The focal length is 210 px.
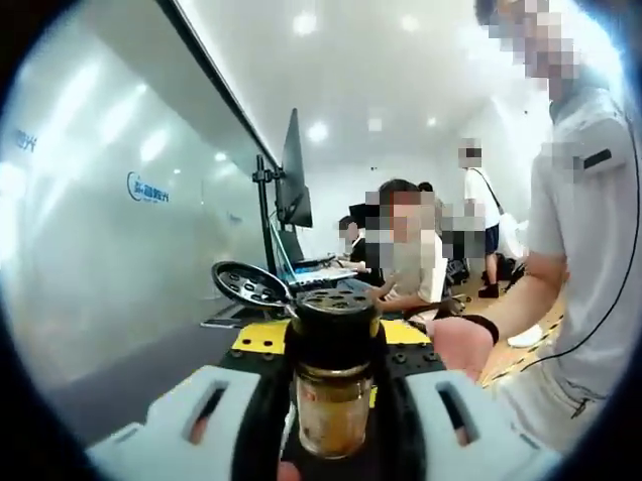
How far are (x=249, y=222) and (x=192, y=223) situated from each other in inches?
32.97

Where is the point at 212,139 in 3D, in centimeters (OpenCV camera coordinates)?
(-69.6, -63.2, 112.0)

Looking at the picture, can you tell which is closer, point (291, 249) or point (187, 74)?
point (187, 74)

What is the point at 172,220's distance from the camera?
732mm

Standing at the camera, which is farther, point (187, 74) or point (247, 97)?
point (247, 97)

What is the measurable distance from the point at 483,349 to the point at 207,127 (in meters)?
1.488

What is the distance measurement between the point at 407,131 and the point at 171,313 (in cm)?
289.5

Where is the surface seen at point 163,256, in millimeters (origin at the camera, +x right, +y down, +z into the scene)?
(-605, 68, 651)

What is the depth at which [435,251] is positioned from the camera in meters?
0.866

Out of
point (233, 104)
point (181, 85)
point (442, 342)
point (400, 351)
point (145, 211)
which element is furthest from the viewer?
point (233, 104)

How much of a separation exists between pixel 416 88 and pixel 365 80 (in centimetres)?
53.4

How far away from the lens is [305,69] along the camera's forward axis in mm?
1226

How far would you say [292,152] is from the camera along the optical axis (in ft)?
2.603

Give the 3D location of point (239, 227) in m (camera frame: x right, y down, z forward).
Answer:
(-0.599, -0.093, 1.492)

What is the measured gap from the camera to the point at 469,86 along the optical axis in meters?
1.291

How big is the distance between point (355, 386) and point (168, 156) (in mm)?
1006

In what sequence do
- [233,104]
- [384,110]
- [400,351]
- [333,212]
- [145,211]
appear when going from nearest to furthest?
1. [400,351]
2. [145,211]
3. [233,104]
4. [384,110]
5. [333,212]

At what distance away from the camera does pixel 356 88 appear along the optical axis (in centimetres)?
152.3

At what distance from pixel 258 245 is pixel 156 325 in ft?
4.505

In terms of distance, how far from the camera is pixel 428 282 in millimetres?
855

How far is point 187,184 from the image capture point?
0.857 m

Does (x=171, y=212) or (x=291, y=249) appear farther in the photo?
(x=291, y=249)

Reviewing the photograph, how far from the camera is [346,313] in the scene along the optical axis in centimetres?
7.5
